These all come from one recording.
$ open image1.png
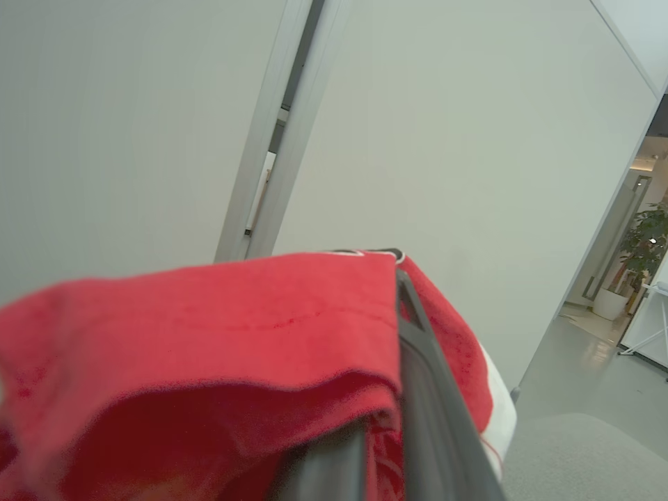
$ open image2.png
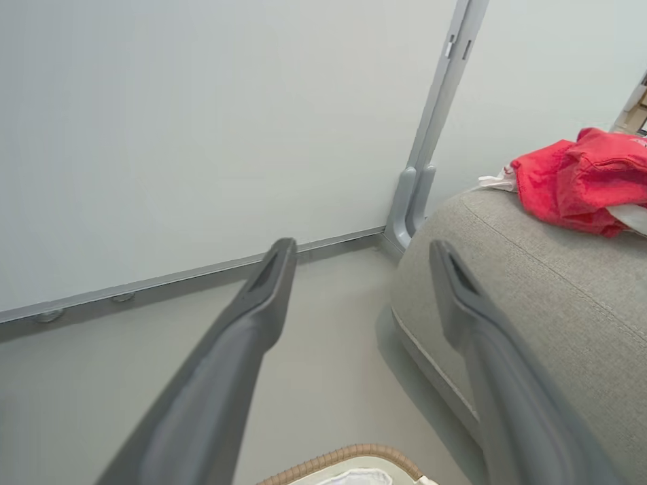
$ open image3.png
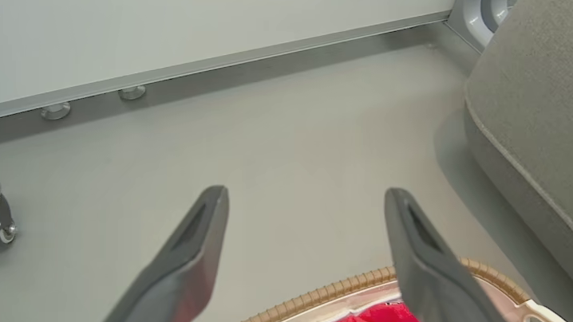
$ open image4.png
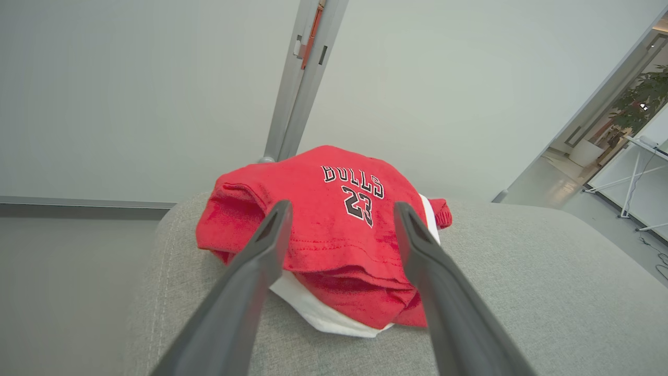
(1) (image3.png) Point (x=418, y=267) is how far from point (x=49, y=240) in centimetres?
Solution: Roughly 48.8 centimeters.
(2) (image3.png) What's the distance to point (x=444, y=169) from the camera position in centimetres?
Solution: 56.0 centimeters or so.
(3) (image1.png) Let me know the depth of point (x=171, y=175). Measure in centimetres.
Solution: 49.3 centimeters.
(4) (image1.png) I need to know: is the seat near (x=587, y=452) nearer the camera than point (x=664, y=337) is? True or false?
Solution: true
